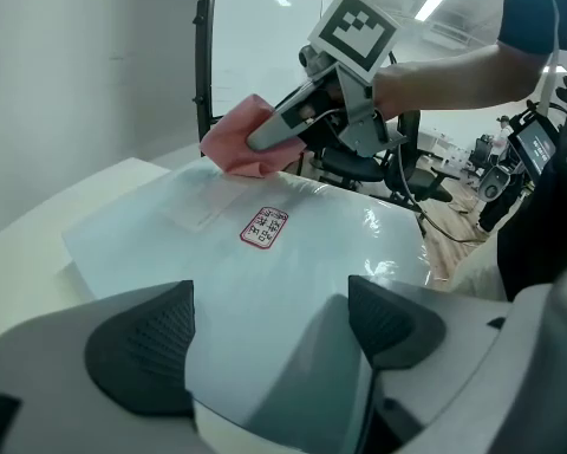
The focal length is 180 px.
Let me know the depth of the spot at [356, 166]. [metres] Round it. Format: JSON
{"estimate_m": 1.39}

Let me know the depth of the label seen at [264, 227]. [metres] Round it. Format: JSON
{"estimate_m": 0.16}

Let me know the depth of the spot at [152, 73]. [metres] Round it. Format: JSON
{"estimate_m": 0.39}

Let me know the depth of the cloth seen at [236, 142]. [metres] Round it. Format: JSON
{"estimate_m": 0.19}

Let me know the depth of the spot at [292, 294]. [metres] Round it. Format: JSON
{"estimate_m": 0.12}

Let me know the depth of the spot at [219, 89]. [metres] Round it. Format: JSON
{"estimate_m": 0.39}

